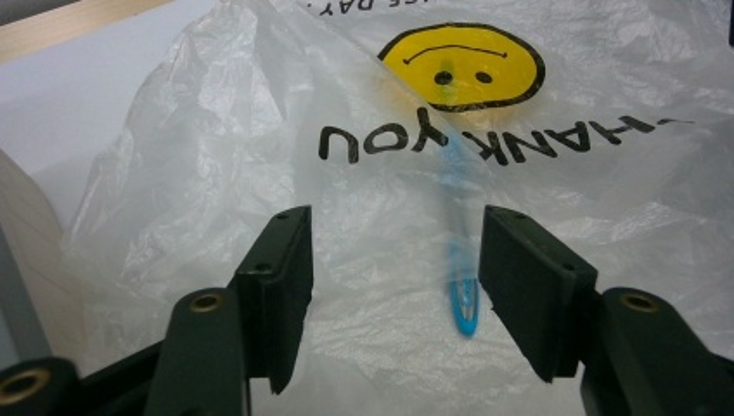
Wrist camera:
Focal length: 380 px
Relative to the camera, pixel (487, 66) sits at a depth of 0.266 metres.
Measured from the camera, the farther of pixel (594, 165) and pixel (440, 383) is pixel (594, 165).
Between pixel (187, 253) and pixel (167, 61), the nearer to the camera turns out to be pixel (187, 253).
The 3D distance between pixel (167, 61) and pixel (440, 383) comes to 0.283 metres.
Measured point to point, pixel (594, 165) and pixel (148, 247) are 0.257 metres apart.
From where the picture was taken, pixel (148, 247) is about 0.195 metres away.
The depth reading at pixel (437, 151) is 0.227 metres.
